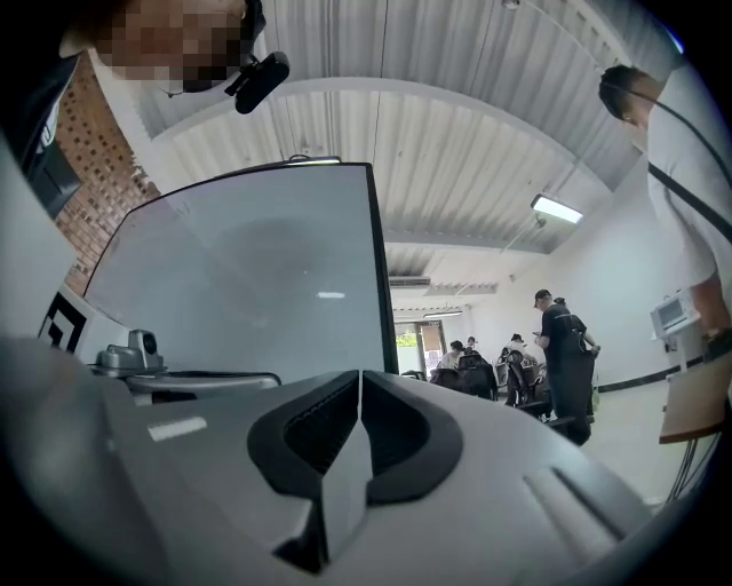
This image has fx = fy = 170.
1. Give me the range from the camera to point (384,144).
1.20 metres
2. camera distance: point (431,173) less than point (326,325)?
Nope
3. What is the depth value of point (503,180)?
1.37 metres
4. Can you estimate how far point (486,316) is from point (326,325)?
4.38 metres
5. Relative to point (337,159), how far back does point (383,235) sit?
1.10 metres
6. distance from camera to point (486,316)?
3.54 metres
